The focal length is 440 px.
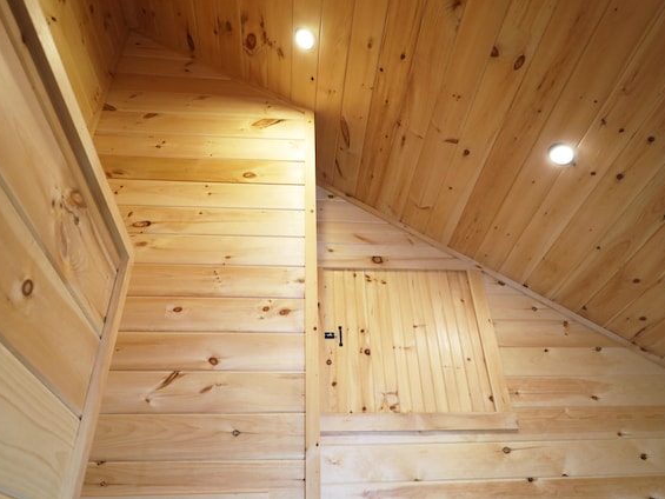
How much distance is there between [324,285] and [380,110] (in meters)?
0.87

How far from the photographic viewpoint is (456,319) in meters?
2.15

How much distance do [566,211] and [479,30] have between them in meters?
0.83

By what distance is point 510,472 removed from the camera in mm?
1752

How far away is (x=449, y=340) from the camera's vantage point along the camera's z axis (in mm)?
2079

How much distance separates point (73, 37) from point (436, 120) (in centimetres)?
155

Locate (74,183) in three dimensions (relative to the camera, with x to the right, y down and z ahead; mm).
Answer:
(-421, -109, 731)

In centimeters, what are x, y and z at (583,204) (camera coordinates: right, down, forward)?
(102, -18, 177)

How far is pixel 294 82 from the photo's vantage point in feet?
6.99

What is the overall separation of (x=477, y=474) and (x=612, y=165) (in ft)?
4.25

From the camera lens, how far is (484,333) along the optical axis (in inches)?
82.7

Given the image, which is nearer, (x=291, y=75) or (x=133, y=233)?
(x=133, y=233)

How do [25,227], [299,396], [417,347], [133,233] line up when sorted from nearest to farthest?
[25,227], [299,396], [133,233], [417,347]

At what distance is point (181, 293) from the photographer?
159 centimetres

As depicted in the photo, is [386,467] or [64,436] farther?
[386,467]

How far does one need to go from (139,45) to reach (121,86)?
1.14 ft

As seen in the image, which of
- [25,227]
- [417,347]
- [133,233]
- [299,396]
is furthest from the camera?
[417,347]

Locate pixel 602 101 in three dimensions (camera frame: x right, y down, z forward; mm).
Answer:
(912, -499, 1463)

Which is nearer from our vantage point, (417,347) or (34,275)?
(34,275)

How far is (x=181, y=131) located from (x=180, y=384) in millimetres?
1171

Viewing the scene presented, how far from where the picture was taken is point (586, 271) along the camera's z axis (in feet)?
6.48

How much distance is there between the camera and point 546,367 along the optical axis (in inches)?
80.1

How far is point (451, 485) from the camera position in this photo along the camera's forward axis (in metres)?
1.70
